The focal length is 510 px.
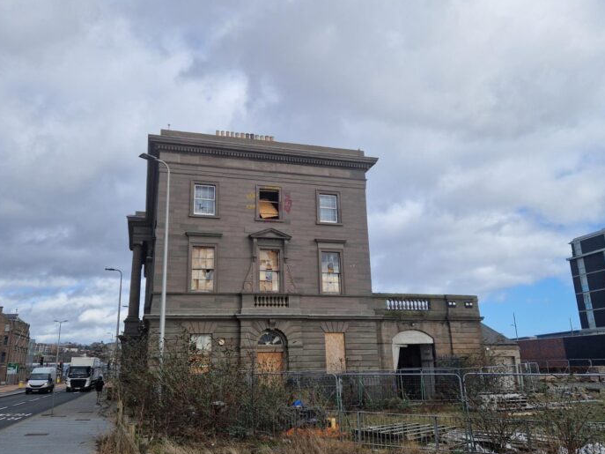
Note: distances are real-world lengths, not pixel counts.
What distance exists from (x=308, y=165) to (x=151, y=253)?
12613 millimetres

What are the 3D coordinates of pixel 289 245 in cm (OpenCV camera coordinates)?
(-74, 103, 2820)

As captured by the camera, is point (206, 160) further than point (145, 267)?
No

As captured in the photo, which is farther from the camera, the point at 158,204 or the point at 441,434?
the point at 158,204

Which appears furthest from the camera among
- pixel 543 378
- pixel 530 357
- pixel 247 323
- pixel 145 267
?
pixel 530 357

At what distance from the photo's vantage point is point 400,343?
1131 inches

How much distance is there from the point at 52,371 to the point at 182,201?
38.0m

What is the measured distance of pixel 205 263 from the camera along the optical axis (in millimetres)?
26659

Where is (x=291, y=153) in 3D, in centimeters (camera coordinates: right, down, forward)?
(-61, -421, 2927)

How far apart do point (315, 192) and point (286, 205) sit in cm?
202

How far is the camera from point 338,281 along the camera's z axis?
94.5ft

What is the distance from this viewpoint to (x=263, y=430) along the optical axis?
13774 millimetres

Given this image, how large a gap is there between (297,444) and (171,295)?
15.1 meters

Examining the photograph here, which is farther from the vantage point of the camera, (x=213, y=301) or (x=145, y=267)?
(x=145, y=267)

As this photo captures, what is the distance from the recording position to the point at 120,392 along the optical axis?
17.1 meters

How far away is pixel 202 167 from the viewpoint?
2792 centimetres

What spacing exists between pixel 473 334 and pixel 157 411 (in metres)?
21.8

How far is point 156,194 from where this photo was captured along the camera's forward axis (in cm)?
3092

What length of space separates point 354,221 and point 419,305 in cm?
615

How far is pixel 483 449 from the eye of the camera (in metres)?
11.0

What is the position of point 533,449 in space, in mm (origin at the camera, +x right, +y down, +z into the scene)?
(4600, 4427, 10177)

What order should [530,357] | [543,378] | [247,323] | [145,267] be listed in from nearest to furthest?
[543,378] → [247,323] → [145,267] → [530,357]

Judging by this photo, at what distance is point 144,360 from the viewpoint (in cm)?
1562
